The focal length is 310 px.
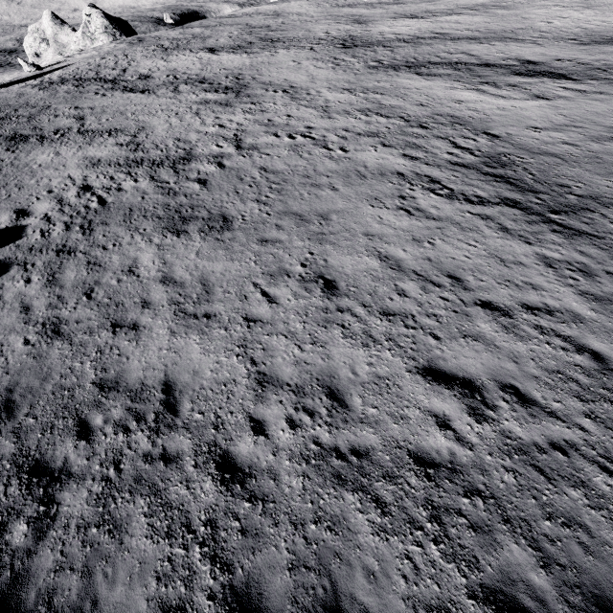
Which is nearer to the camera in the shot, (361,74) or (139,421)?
(139,421)

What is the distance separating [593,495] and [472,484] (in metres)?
2.09

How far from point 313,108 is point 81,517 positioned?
26.1 meters

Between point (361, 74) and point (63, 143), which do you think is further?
point (361, 74)

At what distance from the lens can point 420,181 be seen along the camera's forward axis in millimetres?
14570

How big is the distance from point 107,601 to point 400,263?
1072 centimetres

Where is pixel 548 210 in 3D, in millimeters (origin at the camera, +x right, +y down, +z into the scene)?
(9740, -3877, 12344)

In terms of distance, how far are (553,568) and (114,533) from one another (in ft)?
24.9

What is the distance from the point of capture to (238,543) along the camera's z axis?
548cm

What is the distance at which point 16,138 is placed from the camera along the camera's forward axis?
22.1 meters

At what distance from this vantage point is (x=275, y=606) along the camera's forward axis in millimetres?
4855

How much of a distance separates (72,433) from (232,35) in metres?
68.8

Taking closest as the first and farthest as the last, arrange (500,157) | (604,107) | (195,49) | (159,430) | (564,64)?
(159,430)
(500,157)
(604,107)
(564,64)
(195,49)

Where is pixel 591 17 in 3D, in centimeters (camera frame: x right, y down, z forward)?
(3783, -3834, 4069)

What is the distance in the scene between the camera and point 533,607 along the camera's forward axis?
4637 mm

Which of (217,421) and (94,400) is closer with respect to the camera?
(217,421)

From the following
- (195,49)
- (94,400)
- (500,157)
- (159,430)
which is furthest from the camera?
(195,49)

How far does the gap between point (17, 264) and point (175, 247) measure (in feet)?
20.0

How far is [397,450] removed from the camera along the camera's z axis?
646cm

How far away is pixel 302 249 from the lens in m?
11.6

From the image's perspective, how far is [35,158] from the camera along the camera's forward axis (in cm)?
1933

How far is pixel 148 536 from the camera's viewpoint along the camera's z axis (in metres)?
5.64

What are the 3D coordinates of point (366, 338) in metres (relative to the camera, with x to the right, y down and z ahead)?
(1.66, 0.89, 8.52)
